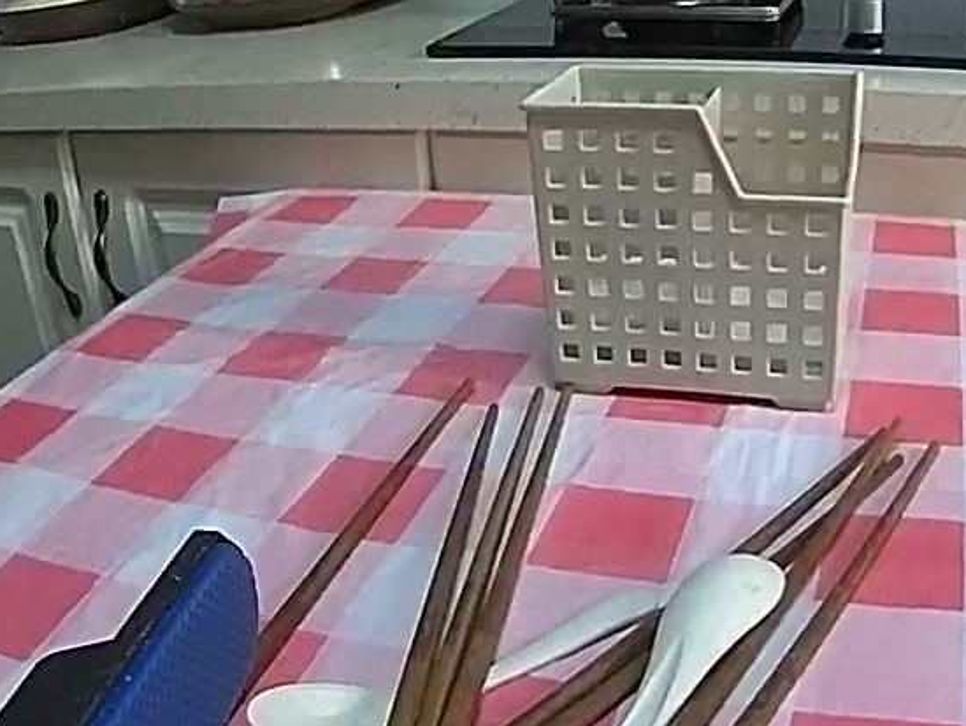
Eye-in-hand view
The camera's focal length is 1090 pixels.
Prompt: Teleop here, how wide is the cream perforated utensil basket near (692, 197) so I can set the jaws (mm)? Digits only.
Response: 143

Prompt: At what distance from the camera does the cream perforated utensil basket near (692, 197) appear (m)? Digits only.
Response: 0.476

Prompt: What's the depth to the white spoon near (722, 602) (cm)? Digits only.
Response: 35.7

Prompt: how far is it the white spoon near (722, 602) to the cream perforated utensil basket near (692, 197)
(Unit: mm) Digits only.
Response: 187

